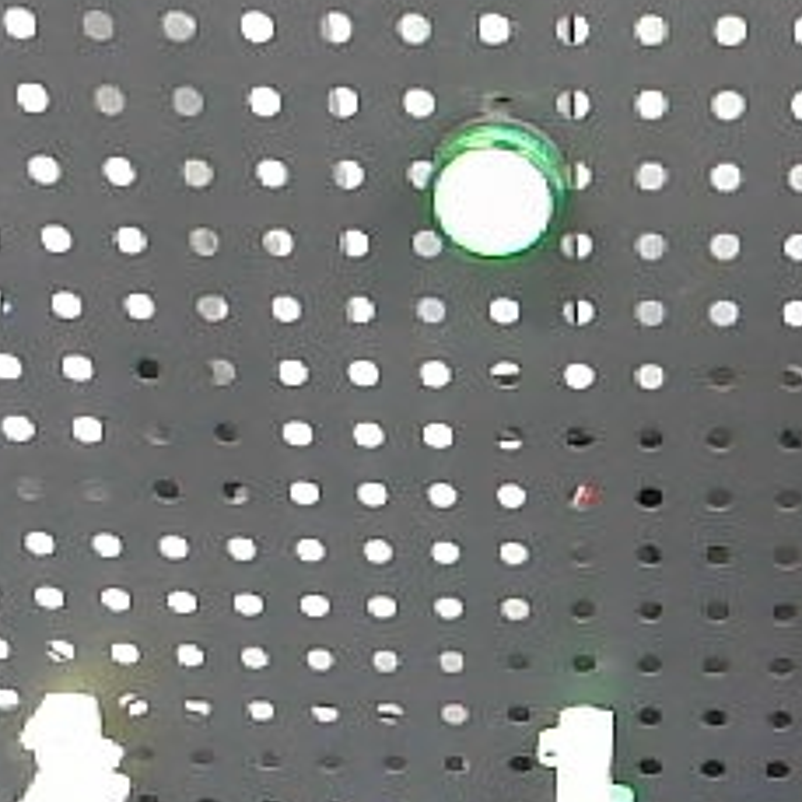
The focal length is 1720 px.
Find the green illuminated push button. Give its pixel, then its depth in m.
(499, 190), 0.346 m
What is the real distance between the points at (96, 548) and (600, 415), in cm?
12.5
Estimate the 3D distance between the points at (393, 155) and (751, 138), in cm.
7.4
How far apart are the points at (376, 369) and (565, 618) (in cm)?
7.7
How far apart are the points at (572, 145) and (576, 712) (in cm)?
14.4
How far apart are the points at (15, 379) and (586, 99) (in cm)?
14.5
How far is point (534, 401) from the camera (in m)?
0.383
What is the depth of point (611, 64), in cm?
34.8
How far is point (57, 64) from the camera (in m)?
0.350
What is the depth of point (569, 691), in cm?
41.7
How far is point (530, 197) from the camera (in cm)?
34.7
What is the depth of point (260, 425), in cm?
38.6
